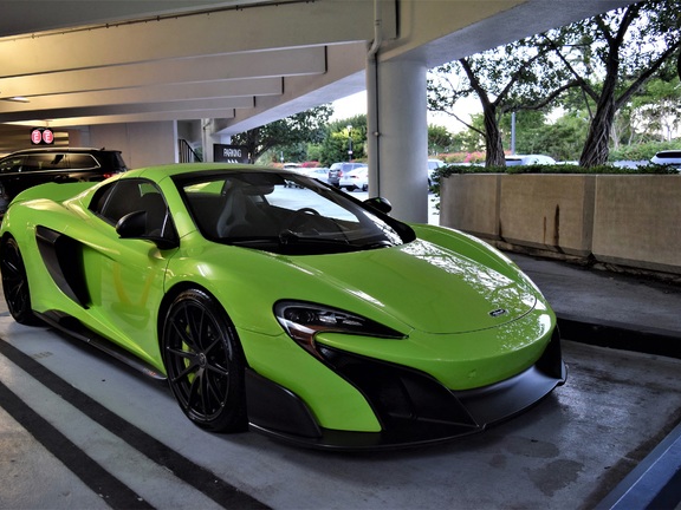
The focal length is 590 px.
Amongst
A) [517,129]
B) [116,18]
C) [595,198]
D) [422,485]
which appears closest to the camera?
[422,485]

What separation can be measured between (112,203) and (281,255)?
1607 millimetres

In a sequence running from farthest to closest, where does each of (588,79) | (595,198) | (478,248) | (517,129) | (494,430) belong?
1. (517,129)
2. (588,79)
3. (595,198)
4. (478,248)
5. (494,430)

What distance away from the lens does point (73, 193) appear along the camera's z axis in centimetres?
494

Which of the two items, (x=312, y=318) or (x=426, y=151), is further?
(x=426, y=151)

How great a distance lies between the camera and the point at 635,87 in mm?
13164

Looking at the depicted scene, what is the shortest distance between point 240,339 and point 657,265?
4899 mm

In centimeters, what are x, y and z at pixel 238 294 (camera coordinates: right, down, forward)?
(-46, 18, 270)

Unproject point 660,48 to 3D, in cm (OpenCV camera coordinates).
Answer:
(698, -450, 1288)

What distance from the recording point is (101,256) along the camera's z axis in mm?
3712

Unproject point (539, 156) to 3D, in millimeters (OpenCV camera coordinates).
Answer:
(8953, -4434, 26566)

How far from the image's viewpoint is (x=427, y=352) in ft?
8.03

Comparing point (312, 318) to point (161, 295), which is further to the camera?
point (161, 295)

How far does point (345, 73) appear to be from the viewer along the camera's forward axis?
1265cm

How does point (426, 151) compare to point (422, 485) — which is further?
point (426, 151)

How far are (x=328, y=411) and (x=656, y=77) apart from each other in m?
15.4

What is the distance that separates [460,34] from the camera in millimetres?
7814

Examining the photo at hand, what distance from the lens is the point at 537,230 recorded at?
7.54 m

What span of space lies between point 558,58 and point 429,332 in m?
15.0

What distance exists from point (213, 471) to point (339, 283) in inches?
39.5

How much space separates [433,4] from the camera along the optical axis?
809cm

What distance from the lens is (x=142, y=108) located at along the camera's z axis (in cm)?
2259

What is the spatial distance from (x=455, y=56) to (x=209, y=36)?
510 cm
